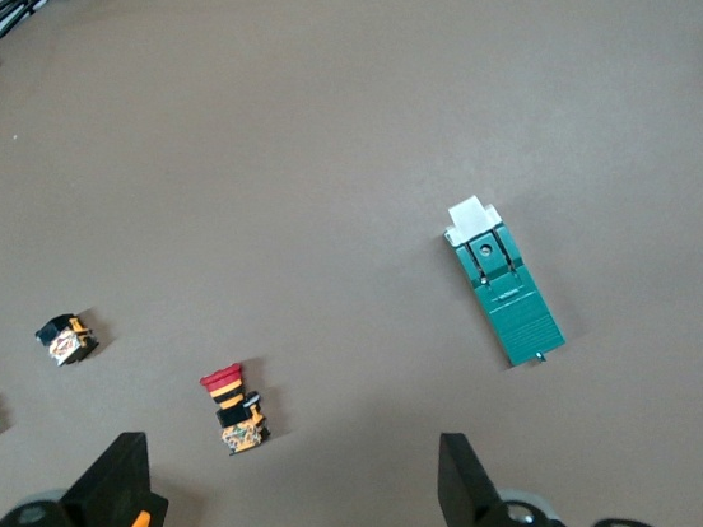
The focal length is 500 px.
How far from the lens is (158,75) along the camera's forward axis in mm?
484

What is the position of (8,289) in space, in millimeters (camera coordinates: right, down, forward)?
(-370, 28, 514)

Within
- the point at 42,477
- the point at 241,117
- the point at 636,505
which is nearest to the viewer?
the point at 636,505

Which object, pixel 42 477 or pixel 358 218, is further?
pixel 42 477

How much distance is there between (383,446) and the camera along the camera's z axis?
43.0 cm

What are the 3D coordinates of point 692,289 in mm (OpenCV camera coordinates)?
(263, 20, 386)

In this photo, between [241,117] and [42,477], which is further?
[42,477]

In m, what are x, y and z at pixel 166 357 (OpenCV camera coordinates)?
(-0.182, 0.092, 0.474)

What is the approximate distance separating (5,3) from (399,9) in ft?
1.319

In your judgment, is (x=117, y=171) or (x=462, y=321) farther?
(x=117, y=171)

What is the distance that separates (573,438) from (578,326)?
0.299ft

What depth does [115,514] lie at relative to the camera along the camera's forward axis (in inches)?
4.80

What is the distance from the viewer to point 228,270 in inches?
18.25

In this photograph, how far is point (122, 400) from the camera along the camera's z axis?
0.482 metres

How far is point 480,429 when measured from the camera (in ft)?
1.358

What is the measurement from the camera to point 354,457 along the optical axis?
1.425ft

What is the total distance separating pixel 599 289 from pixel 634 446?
0.127m

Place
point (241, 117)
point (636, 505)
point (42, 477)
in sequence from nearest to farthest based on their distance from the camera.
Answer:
1. point (636, 505)
2. point (241, 117)
3. point (42, 477)

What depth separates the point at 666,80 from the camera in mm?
395

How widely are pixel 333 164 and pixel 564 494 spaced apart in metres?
0.340

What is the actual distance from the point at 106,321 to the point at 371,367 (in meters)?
0.273

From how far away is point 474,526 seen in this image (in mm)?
109

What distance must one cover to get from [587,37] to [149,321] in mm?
463
